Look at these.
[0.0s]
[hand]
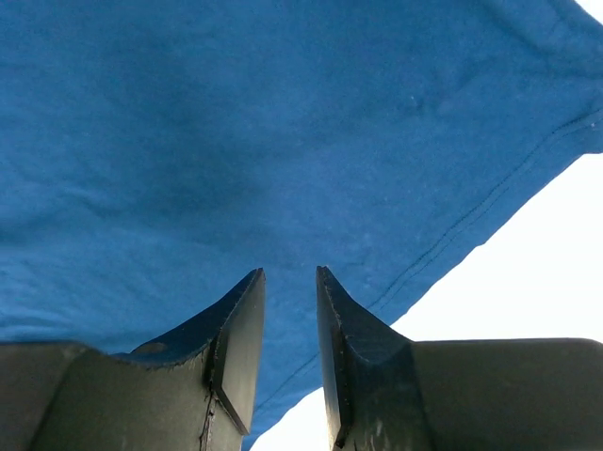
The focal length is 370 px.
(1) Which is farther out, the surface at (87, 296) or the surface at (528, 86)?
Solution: the surface at (87, 296)
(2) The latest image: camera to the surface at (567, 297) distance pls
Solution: 276 millimeters
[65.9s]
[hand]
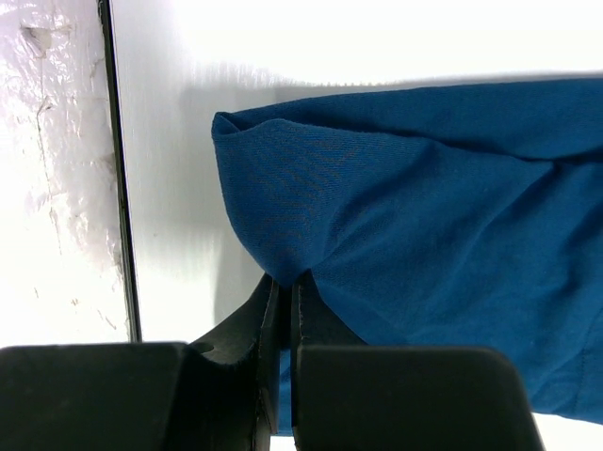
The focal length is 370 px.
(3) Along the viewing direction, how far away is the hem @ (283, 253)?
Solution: 132 millimeters
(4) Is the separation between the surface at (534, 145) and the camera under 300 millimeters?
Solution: yep
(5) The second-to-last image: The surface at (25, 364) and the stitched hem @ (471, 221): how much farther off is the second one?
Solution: 213 millimeters
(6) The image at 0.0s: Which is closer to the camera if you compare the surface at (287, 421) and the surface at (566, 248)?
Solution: the surface at (566, 248)
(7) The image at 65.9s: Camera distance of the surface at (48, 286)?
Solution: 148 millimeters
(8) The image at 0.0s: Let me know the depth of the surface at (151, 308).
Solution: 274 millimeters
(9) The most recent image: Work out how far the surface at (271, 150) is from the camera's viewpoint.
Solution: 131 millimeters
